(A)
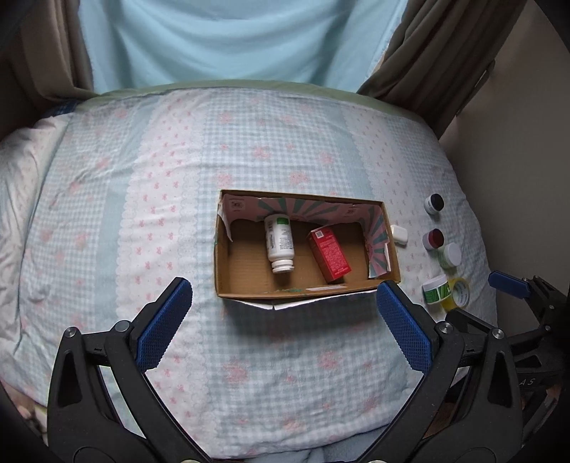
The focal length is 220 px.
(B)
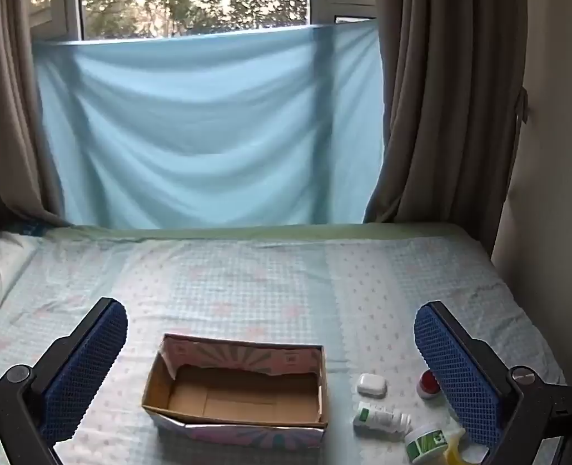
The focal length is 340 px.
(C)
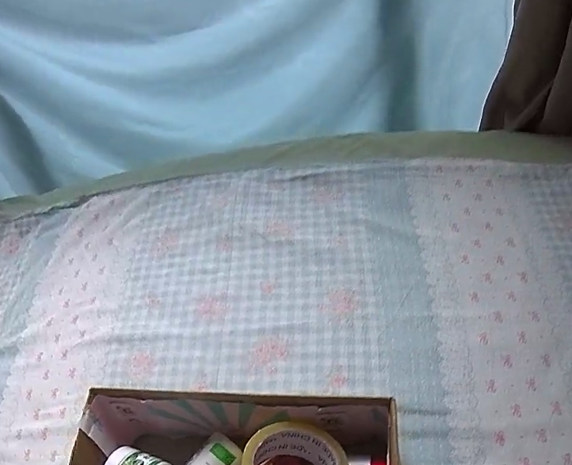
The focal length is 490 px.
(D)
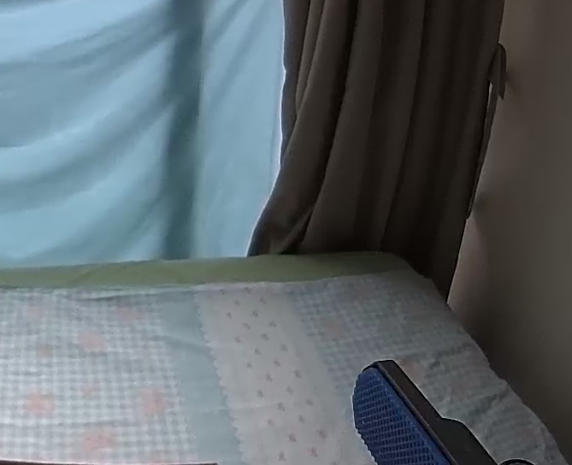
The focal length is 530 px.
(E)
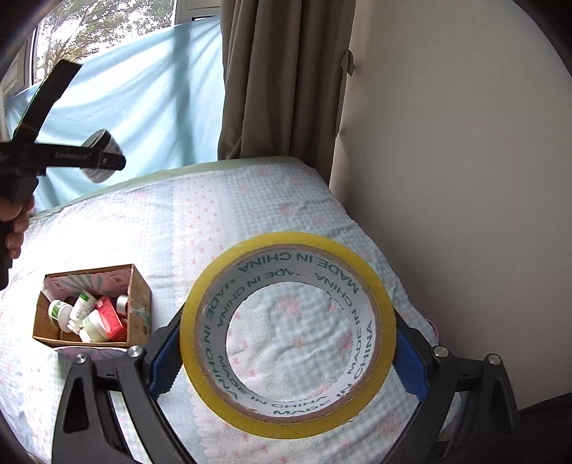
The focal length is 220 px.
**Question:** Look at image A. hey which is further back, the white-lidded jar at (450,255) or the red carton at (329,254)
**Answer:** white-lidded jar

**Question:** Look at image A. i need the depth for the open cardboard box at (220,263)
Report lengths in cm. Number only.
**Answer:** 33.3

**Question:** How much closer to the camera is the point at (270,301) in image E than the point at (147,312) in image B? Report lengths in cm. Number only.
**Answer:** 38.8

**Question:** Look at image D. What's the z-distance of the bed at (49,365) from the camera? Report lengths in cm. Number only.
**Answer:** 77.4

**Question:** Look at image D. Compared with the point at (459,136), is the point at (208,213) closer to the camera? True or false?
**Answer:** false

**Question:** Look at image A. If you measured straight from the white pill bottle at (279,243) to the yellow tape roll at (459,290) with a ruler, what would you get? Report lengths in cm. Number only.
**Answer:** 54.3

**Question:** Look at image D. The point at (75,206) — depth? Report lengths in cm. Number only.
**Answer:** 113.3

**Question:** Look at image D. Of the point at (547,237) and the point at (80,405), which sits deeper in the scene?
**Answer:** point at (547,237)

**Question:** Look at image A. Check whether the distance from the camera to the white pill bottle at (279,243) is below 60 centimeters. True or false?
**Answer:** true

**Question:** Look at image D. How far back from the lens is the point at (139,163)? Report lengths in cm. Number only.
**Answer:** 115.0

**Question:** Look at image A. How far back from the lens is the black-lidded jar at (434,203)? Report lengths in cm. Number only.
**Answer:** 53.3

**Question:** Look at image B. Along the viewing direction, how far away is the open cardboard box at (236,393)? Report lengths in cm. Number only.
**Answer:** 64.2

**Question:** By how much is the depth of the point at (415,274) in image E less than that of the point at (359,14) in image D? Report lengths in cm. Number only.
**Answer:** 30.1

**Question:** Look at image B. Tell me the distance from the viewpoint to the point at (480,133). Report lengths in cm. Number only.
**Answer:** 93.6

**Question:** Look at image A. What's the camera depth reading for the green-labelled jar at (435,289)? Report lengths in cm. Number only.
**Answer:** 41.7

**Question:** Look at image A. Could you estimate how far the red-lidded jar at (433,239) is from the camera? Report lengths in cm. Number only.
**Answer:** 48.7

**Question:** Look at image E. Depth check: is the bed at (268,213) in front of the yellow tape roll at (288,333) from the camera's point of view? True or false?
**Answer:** false

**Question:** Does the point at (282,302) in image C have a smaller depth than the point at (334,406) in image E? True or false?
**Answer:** false

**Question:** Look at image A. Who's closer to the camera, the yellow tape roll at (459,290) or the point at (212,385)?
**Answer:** point at (212,385)

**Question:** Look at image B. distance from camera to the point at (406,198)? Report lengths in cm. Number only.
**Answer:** 106.3

